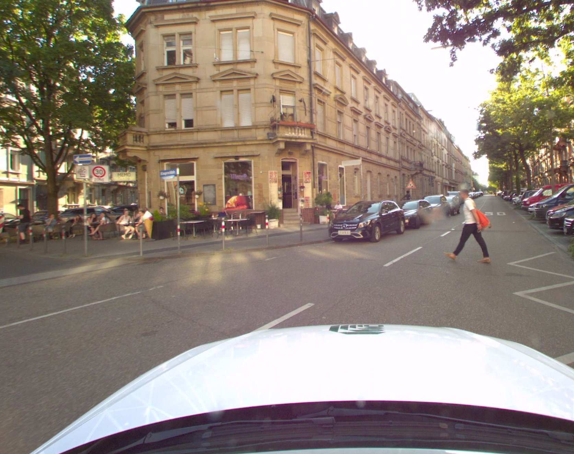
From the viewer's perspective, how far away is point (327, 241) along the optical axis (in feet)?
43.2

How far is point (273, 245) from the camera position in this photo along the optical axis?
1214cm

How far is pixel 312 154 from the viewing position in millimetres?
19630

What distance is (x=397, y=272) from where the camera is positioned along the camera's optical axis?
260 inches

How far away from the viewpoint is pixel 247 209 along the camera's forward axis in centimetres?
1927

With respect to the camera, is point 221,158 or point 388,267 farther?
point 221,158

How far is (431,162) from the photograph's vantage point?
52.9 metres

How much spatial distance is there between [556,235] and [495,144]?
706 inches

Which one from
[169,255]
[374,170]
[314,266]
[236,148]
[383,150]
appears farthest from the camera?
[383,150]

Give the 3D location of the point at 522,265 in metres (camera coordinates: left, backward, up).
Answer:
(-5.15, -6.56, -0.86)

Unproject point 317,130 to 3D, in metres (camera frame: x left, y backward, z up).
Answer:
(-1.95, -20.05, 5.80)

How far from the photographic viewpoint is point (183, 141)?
19.9 meters

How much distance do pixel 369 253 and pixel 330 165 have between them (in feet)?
43.7

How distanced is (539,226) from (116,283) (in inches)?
642

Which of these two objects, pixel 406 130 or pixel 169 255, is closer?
pixel 169 255

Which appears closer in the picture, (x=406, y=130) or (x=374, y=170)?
(x=374, y=170)

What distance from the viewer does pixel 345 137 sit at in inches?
926

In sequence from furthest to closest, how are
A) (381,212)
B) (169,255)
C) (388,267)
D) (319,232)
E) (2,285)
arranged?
(319,232), (381,212), (169,255), (2,285), (388,267)

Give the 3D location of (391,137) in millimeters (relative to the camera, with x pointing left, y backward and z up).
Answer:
(-11160, -33525, 9365)

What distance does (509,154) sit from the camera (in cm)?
4193

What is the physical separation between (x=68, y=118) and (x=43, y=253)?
22.3 feet

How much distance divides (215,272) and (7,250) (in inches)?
462

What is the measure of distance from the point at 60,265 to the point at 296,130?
11589 millimetres
